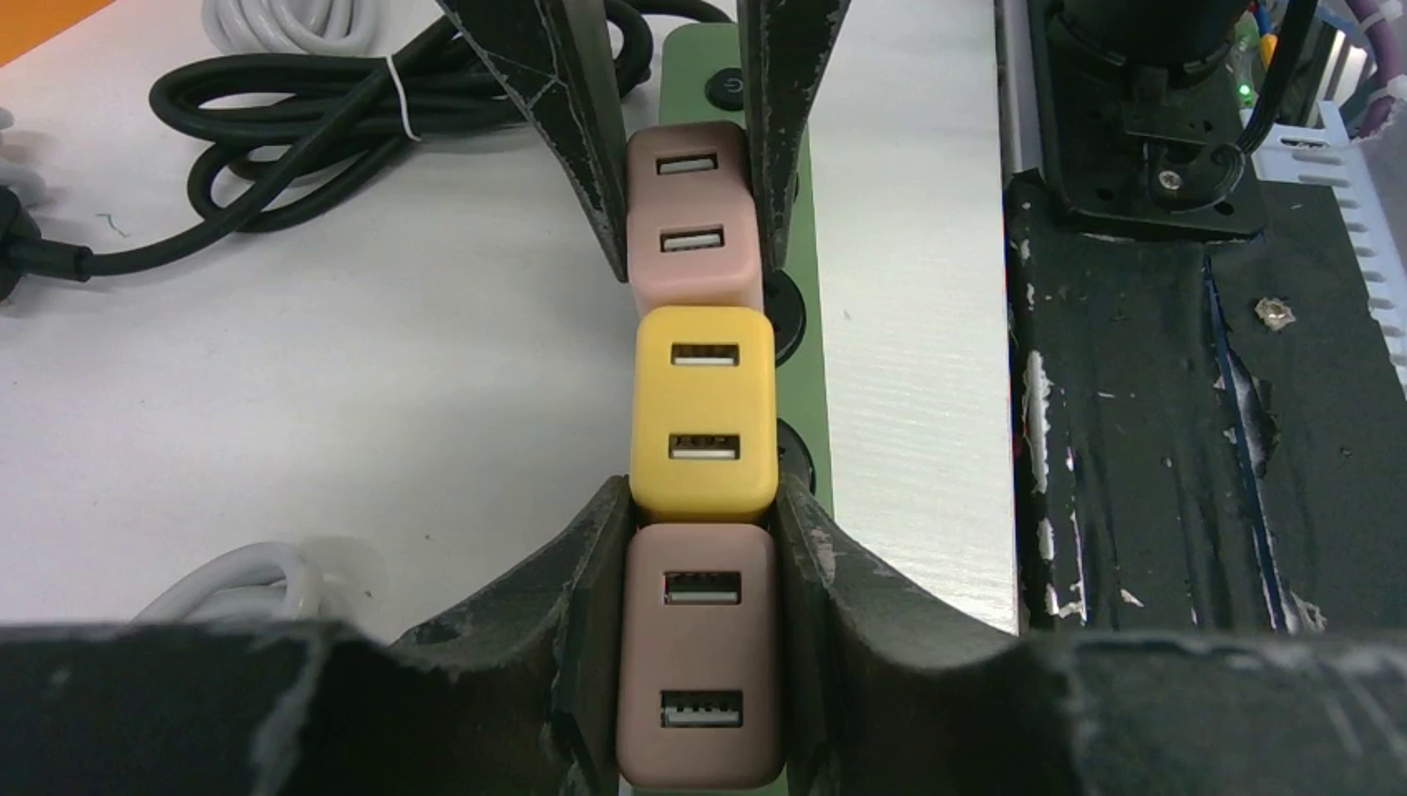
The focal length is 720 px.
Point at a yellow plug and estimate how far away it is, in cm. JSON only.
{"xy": [705, 357], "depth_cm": 13.4}
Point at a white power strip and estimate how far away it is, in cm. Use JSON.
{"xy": [1306, 156], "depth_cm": 26.5}
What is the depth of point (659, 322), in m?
0.134
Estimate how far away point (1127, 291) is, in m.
0.236
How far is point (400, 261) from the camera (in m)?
0.241
